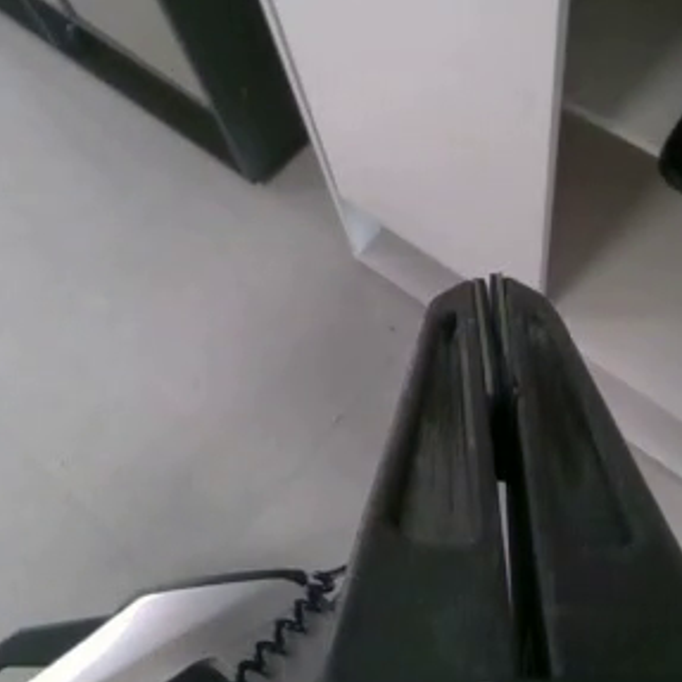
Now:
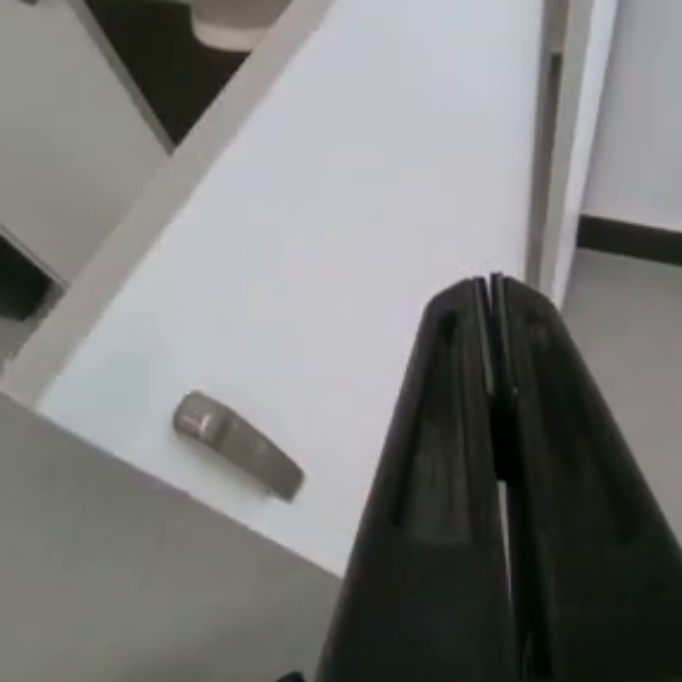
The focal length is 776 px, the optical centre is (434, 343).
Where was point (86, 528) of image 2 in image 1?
[247, 413]
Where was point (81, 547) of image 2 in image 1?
[236, 430]
